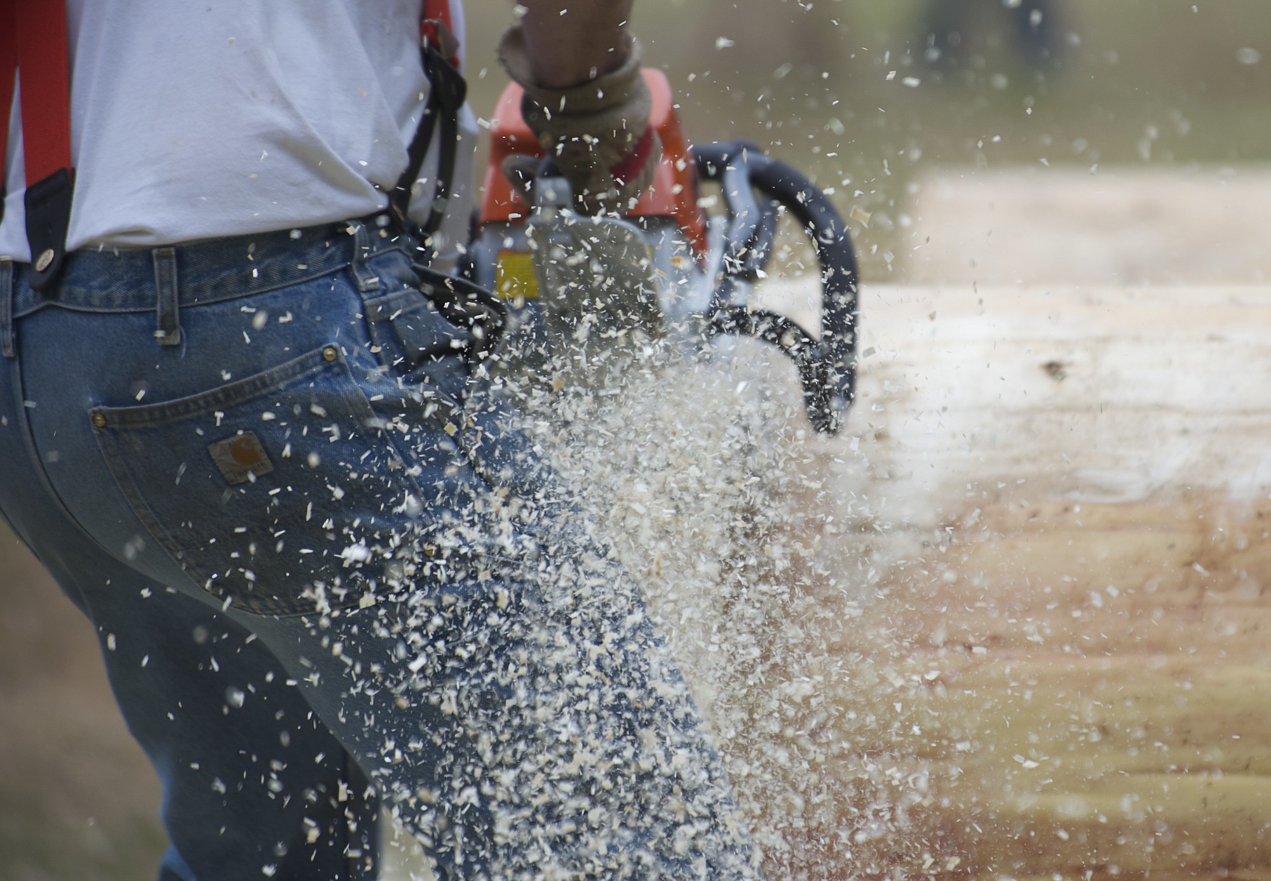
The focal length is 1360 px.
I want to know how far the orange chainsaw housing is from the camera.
112.5 cm.
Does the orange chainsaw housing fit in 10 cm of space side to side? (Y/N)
N.
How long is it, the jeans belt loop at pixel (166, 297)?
5.3 cm.
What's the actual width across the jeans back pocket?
15.2 cm.
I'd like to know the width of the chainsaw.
24.2 cm.
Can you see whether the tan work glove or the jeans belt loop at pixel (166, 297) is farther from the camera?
The tan work glove.
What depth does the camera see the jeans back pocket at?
76.3 cm.
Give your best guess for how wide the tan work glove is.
10.9 cm.
